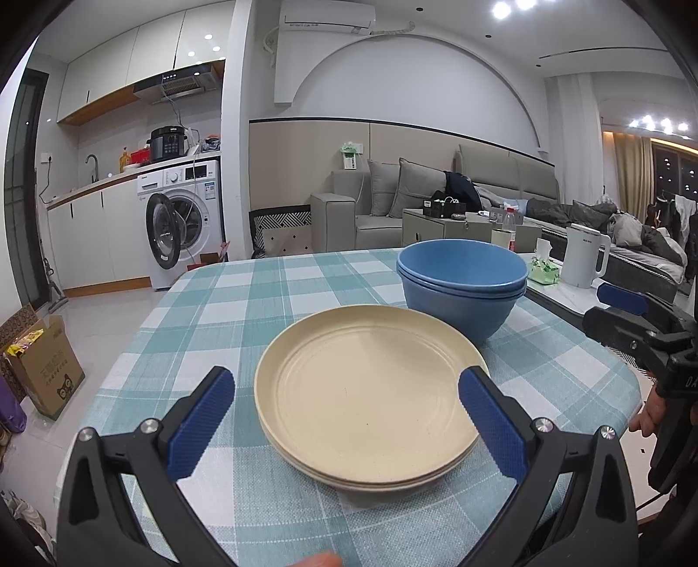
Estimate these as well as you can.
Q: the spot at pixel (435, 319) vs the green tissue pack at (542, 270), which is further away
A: green tissue pack at (542, 270)
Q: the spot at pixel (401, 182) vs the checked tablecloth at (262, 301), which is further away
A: spot at pixel (401, 182)
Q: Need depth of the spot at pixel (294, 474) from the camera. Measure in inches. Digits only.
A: 6.3
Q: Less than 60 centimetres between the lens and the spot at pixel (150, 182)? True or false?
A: false
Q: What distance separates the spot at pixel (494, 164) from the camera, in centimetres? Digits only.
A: 232.0
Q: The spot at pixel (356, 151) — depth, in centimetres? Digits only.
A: 205.1
